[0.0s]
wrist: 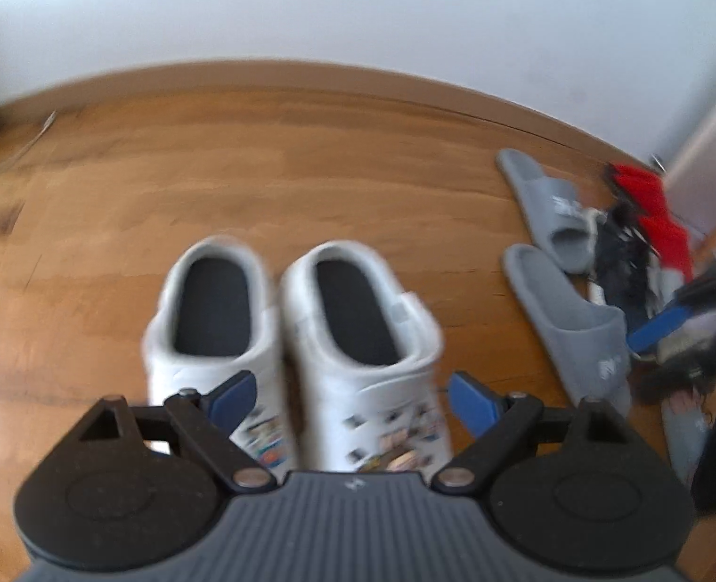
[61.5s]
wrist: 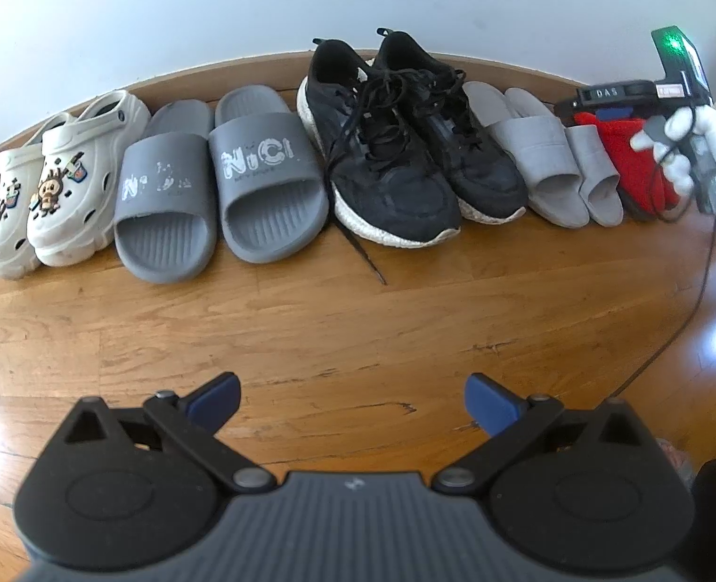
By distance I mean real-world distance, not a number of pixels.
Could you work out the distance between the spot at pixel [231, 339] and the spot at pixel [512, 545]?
0.272 meters.
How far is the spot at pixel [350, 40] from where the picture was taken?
0.380 meters.
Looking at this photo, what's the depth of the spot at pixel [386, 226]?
0.296 meters.
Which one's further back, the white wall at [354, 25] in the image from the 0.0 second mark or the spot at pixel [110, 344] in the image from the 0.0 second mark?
The white wall at [354, 25] in the image from the 0.0 second mark.
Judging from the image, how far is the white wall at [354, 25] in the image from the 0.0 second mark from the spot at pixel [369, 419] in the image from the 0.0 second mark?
0.549 meters.
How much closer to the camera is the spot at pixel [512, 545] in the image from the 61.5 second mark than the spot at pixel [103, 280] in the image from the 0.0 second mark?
0.230 meters.
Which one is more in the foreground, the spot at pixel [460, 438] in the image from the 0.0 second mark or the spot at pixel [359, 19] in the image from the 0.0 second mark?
The spot at pixel [460, 438] in the image from the 0.0 second mark.
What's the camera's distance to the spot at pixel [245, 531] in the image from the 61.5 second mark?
0.045 meters.
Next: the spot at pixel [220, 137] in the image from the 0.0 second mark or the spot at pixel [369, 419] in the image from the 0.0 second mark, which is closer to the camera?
The spot at pixel [369, 419] in the image from the 0.0 second mark.
